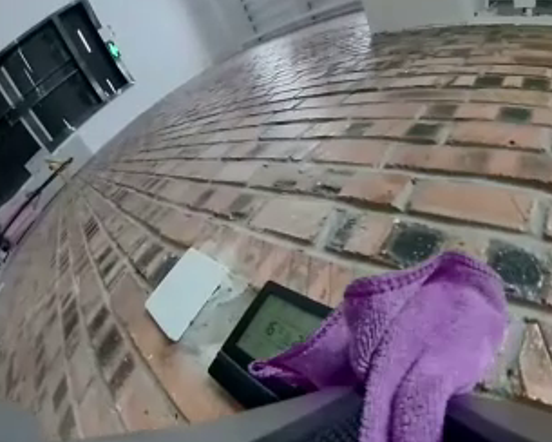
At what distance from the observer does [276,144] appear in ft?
1.600

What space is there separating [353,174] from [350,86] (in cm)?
35.2

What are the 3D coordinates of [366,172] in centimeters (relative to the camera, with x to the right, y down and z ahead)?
(9.7, -5.5, 29.4)

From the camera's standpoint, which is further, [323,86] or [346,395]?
[323,86]

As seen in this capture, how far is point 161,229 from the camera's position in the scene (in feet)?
1.594

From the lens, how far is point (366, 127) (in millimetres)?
375

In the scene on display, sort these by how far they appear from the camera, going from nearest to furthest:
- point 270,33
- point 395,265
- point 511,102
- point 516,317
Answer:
point 516,317
point 395,265
point 511,102
point 270,33

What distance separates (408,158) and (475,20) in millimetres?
885

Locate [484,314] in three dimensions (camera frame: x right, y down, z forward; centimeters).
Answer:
(7.4, 3.5, 7.6)

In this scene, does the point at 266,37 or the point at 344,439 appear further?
the point at 266,37

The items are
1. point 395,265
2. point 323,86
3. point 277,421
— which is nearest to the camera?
point 277,421

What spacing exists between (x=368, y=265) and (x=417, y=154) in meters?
0.154

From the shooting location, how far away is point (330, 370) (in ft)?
0.358

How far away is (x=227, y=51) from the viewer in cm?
517.9

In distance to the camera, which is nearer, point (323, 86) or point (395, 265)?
point (395, 265)

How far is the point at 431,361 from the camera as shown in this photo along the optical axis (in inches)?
2.82

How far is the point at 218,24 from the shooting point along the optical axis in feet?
16.218

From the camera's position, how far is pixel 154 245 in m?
0.458

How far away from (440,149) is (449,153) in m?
0.014

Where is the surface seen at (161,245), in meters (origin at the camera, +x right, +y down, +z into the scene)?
(-0.175, 0.034, 0.441)

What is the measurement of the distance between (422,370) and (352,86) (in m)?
0.597

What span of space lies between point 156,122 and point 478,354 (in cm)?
218.8

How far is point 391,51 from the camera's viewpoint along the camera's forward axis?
2.164 ft
